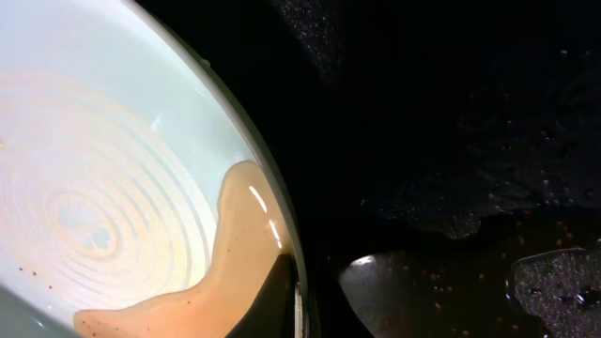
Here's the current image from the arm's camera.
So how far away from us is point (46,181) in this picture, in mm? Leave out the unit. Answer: 111
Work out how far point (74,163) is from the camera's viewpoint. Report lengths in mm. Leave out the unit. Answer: 103
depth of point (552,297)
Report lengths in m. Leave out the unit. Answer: 0.080
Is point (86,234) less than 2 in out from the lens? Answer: no
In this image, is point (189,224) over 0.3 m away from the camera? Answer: no
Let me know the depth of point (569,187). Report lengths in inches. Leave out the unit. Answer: 2.6
